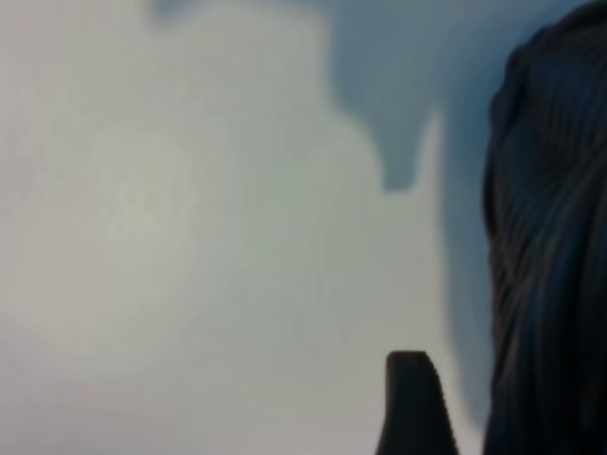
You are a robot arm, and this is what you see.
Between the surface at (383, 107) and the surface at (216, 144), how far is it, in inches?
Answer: 2.0
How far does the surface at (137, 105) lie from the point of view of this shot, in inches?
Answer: 6.6
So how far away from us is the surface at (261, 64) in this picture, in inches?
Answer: 6.4
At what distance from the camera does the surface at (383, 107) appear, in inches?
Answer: 6.6
